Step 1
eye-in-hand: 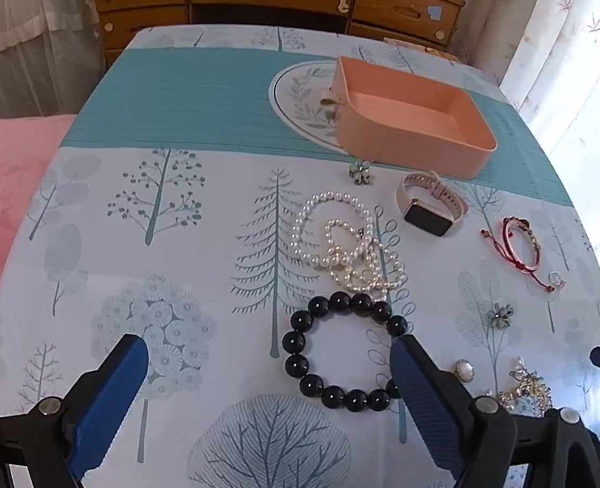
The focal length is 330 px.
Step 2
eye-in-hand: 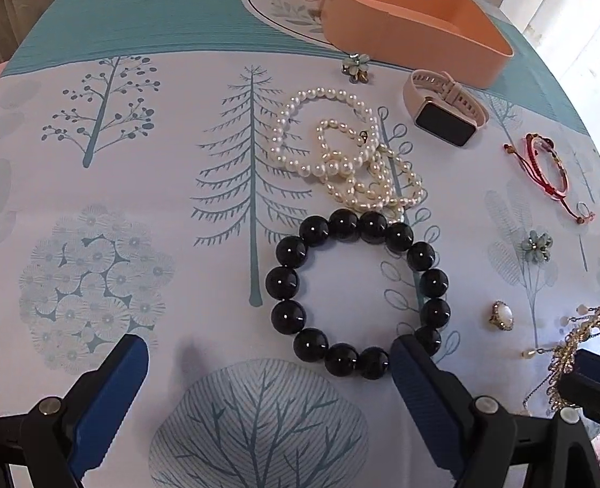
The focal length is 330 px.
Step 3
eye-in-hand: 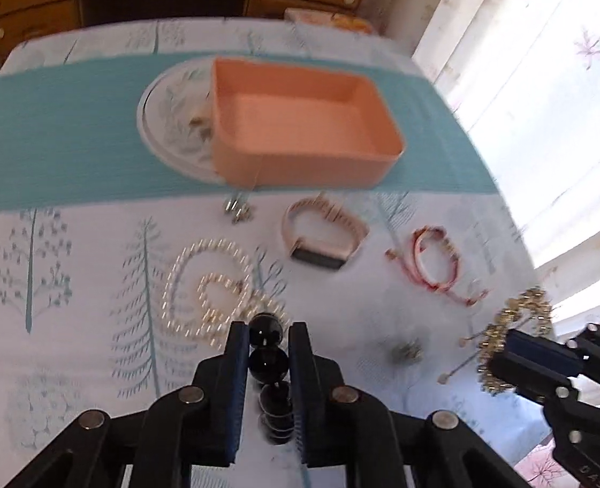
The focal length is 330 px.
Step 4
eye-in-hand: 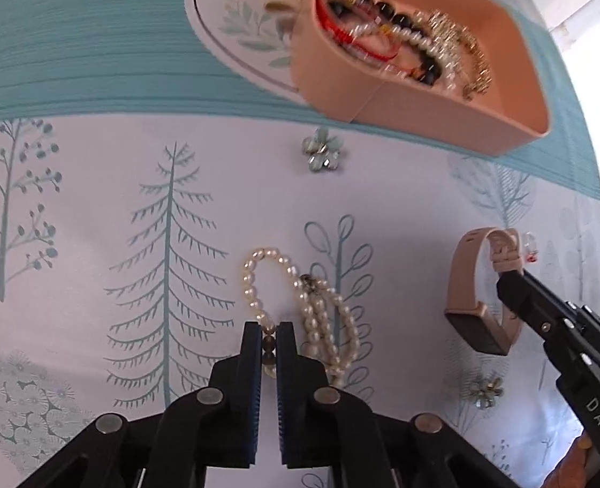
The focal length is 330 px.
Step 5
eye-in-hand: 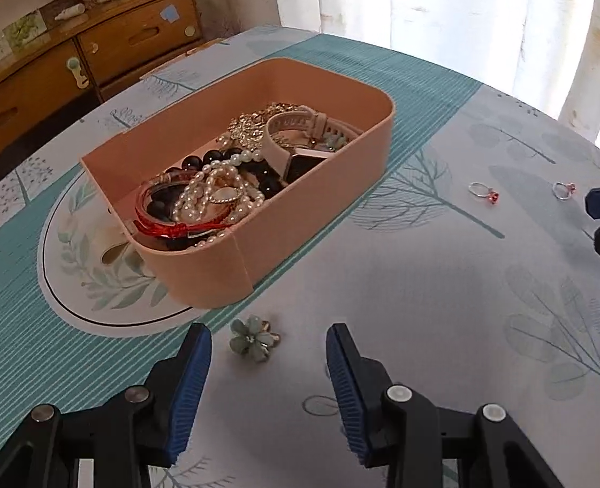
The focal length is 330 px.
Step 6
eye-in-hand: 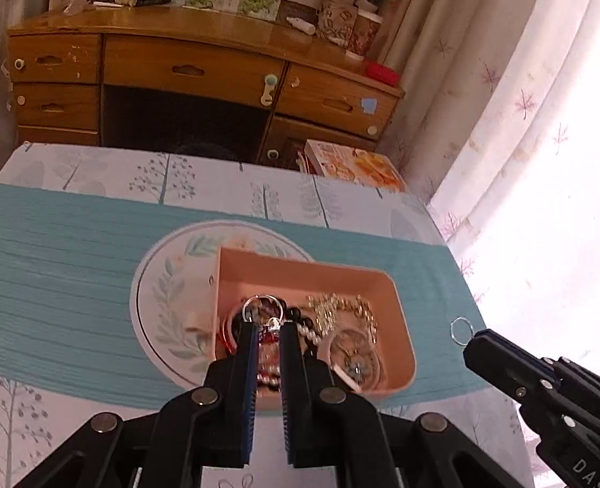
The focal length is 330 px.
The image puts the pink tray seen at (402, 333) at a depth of 289 mm.
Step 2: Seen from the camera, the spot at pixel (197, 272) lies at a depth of 149 mm.
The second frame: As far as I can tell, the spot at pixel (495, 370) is 155 mm from the camera.
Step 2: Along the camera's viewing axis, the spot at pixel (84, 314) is 131 mm out.
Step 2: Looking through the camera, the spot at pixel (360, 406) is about 138 mm away.
